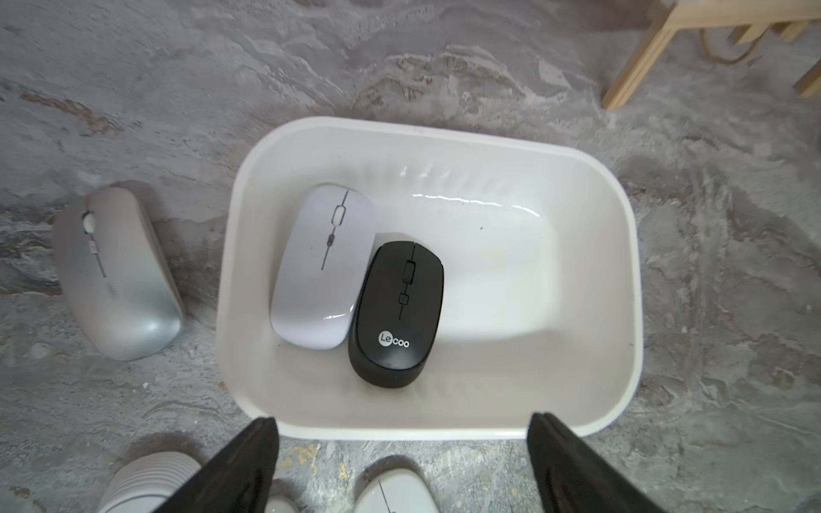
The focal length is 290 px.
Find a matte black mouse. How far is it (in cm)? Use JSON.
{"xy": [397, 314], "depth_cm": 19.1}
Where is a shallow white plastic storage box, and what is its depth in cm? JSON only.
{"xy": [591, 311], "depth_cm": 20.5}
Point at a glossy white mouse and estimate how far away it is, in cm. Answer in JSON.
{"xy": [322, 266], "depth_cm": 19.0}
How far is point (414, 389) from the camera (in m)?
0.205
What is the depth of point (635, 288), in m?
0.176
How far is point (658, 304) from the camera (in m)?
0.253
